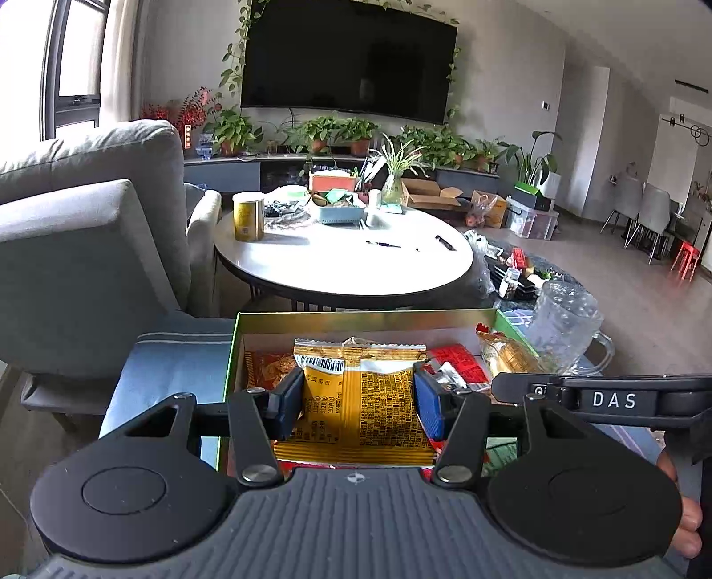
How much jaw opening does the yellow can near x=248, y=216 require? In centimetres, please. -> Around 7.9 cm, I'd say.
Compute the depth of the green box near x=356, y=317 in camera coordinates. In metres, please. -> Approximately 0.305 m.
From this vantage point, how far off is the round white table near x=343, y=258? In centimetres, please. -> Somewhere near 76.0 cm.
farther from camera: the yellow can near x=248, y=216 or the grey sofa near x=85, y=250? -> The yellow can, I'd say.
